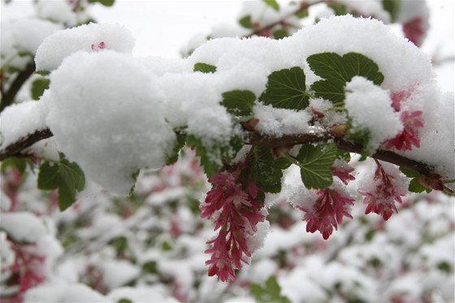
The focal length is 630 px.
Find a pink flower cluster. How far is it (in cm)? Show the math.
Pixel: (231, 222)
Opposite edges: (226, 280), (236, 170)
Apparent span = sqrt((236 - 226)^2 + (280 - 170)^2) = 110 px
Real span ≈ 5.5 cm
Distance from the camera = focal length * real span / apparent span = 630 * 5.5 / 110 = 31.5 cm
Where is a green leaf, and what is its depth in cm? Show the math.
Pixel: (340, 73)
Opposite edges: (314, 73), (379, 67)
Apparent span = sqrt((379 - 314)^2 + (73 - 67)^2) = 65 px
Real span ≈ 3.1 cm
Distance from the camera = focal length * real span / apparent span = 630 * 3.1 / 65 = 30.0 cm
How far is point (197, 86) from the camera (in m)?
0.284
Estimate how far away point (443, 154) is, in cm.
29.5
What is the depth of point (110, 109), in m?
0.266
